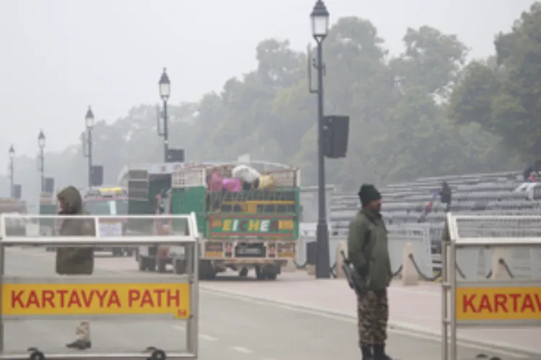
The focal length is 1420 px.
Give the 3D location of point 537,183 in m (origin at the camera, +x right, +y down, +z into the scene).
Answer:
(9.54, 0.12, 50.69)

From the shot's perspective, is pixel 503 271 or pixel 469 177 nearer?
pixel 503 271

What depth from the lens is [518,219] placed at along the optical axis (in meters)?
14.0

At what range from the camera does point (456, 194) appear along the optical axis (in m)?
60.1

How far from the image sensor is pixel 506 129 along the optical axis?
78062 millimetres

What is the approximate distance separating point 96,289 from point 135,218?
0.89 metres

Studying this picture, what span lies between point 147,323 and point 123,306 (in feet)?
1.03

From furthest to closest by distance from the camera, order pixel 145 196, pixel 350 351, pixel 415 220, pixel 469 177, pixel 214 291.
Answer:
pixel 469 177, pixel 415 220, pixel 145 196, pixel 214 291, pixel 350 351

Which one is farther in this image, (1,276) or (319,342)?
(319,342)

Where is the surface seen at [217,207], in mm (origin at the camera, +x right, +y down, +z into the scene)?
(-1276, 669, 34094)

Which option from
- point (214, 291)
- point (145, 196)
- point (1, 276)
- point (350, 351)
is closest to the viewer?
point (1, 276)

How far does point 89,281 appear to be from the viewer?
13484 millimetres

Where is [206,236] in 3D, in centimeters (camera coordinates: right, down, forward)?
(-152, 135, 3369)

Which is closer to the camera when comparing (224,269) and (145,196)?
(224,269)

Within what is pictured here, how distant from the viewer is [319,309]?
23953 mm

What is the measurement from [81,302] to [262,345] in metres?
4.34

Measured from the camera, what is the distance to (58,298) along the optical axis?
13.4 m

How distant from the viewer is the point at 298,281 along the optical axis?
113 ft

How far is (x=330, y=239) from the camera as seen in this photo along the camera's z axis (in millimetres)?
40312

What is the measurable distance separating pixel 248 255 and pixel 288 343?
16.3 metres

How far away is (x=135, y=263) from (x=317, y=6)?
72.5 feet

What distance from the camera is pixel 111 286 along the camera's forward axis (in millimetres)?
13500

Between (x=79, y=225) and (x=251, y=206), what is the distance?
2085cm
